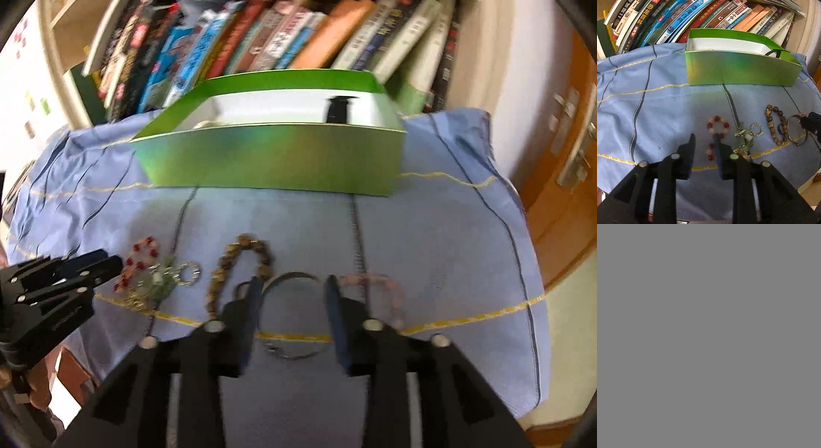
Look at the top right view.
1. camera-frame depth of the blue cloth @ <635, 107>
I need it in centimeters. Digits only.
16.7
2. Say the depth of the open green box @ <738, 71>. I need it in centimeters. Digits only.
18.1
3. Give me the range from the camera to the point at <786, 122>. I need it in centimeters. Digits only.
16.2
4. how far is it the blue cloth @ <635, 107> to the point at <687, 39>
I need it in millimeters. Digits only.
174
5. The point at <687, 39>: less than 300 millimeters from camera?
Yes
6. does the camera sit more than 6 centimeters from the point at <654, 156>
Yes
